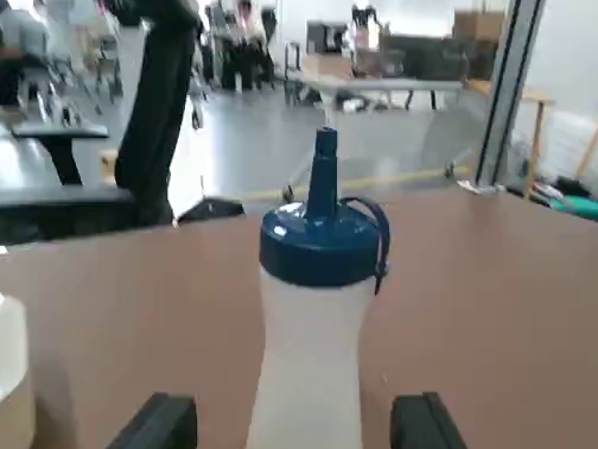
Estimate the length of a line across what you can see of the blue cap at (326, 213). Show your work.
True size ≈ 6.5 cm
Opposite edges: (322, 286), (332, 130)
Size in pixels = sqrt((332 - 322)^2 + (286 - 130)^2) = 156 px
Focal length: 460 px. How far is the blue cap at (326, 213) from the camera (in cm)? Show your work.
Depth = focal length * true size / size in pixels = 460 * 6.5 / 156 = 19.2 cm
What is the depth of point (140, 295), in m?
0.429
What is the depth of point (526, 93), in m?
2.511
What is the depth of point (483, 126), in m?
0.766
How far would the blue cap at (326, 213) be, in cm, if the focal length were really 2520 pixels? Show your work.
Depth = focal length * true size / size in pixels = 2520 * 6.5 / 156 = 105.0 cm
